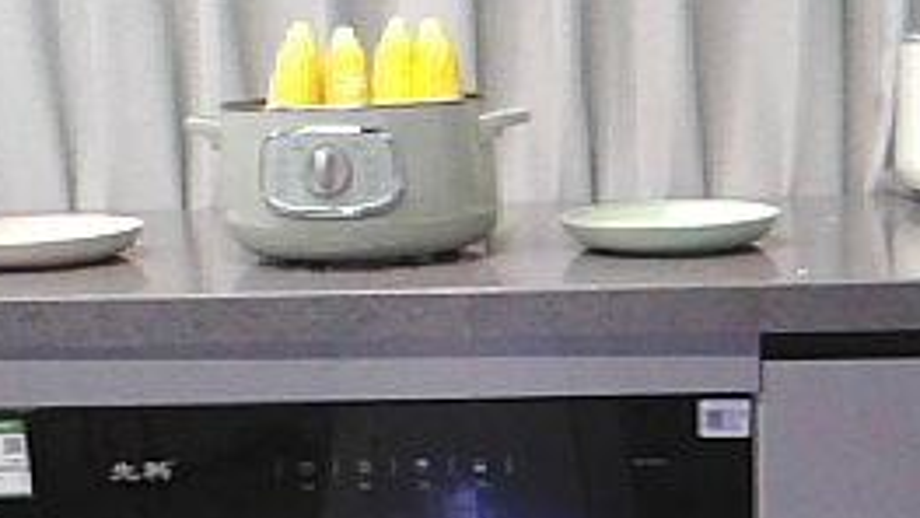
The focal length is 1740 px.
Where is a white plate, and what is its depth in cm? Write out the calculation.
Position in the image: (697, 222)
Edge pixels: (564, 227), (771, 227)
Size in the image = 771 - 564 = 207 px
Physical size ≈ 17.9 cm
Depth = focal length · physical size / size in the image = 1740 · 17.9 / 207 = 150.5 cm
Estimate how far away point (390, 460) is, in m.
1.391
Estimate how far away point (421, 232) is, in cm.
145.1
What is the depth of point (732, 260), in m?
1.446
